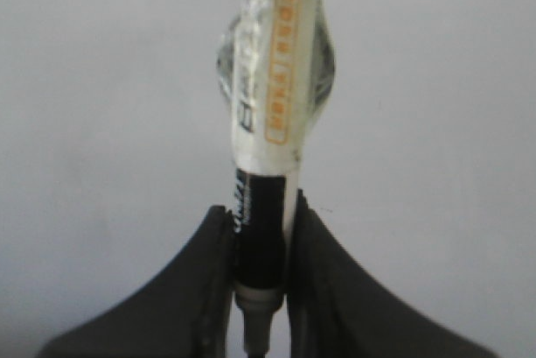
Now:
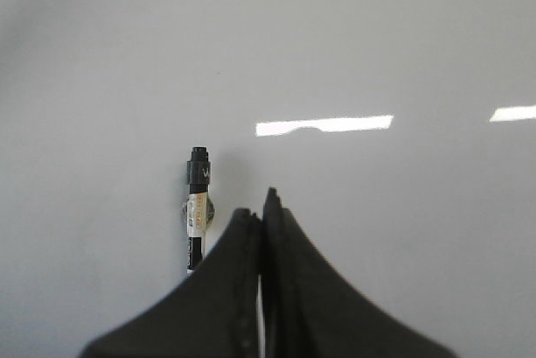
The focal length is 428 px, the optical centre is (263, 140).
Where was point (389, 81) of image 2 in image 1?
out of view
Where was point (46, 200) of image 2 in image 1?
[13, 103]
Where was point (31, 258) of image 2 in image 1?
[5, 187]
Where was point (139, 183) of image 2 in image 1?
[155, 83]
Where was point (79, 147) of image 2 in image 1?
[51, 17]
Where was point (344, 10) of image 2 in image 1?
out of view
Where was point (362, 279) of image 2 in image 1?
[507, 250]
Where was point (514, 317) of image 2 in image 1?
out of view
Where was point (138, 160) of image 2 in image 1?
[151, 44]
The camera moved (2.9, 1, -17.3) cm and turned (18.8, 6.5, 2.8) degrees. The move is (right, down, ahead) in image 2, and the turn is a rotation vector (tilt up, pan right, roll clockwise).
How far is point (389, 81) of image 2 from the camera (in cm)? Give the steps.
Match in image 1: out of view, so can't triangulate
Estimated depth: about 42.5 cm
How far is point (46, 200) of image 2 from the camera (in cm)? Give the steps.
Match in image 1: (13, 103)
Lens distortion: small
Without the rotation = (13, 103) rotated by (-18.8, -6.5, -2.8) degrees = (-65, 264)
Shift in x = -65 - 46 = -111 px
Pixels from centre = -65 - 263 = -328 px
Depth = (focal length * move right - pixels from centre * move ahead) / shift = (428 * 2.9 - (-328) * (-17.3)) / (-111) = (1241.2 - 5674.4) / (-111) = -4433.2 / (-111) = 39.9 cm
